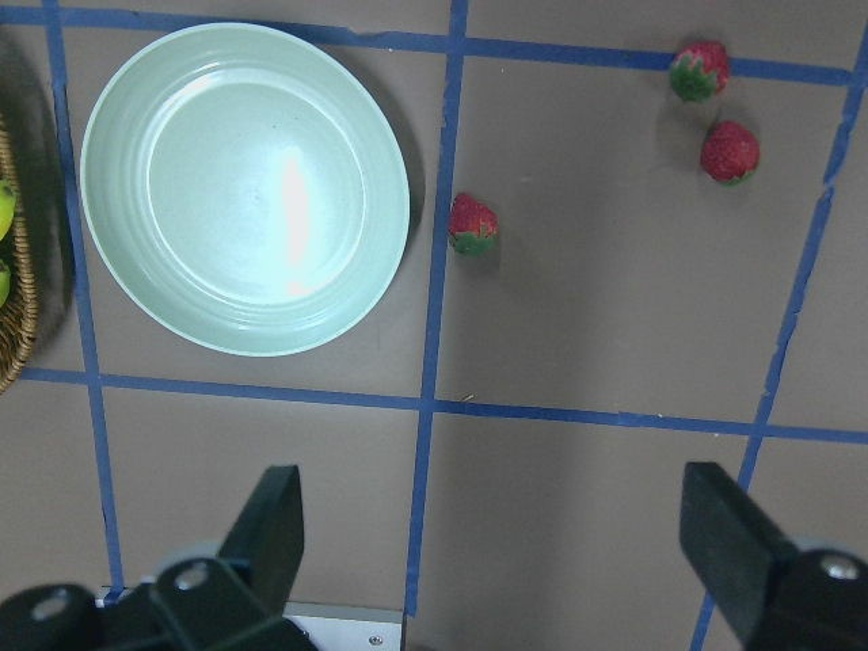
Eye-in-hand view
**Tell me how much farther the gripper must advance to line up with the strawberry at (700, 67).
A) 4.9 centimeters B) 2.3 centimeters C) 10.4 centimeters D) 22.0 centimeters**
D) 22.0 centimeters

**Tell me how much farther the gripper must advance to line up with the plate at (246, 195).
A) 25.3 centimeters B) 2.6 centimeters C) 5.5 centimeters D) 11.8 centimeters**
A) 25.3 centimeters

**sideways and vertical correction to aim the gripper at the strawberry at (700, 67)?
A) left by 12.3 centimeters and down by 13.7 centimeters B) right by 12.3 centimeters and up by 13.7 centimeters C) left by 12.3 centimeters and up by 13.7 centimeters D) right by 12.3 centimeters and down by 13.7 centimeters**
B) right by 12.3 centimeters and up by 13.7 centimeters

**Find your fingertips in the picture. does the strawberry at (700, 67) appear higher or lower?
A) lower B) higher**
B) higher

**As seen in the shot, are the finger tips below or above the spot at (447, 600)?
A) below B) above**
B) above

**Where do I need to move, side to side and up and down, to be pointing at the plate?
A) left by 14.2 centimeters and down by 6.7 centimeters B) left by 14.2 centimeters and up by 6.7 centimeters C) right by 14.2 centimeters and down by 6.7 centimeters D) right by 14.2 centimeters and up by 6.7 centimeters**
B) left by 14.2 centimeters and up by 6.7 centimeters

